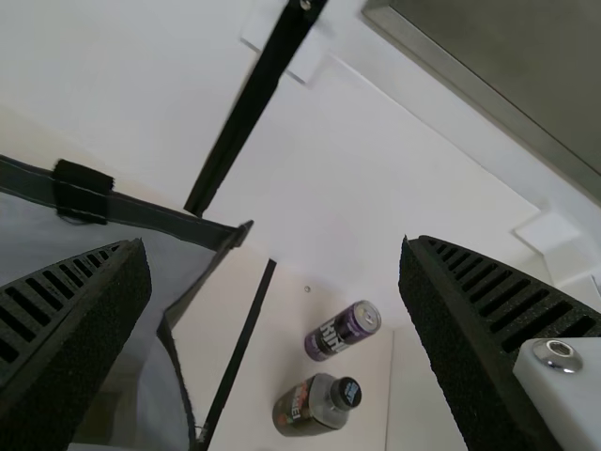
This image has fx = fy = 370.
**Pick the nearer of the can @ <342, 332> and pixel <244, 76>.**
Pixel <244, 76>.

**Which is further off, pixel <351, 193> or pixel <283, 20>?**
Pixel <351, 193>.

**Is pixel <363, 43> nearer to the camera than pixel <23, 338>, or the other way round?**
Pixel <23, 338>.

**How far back from the lens is pixel <118, 45>?**
20.3in.

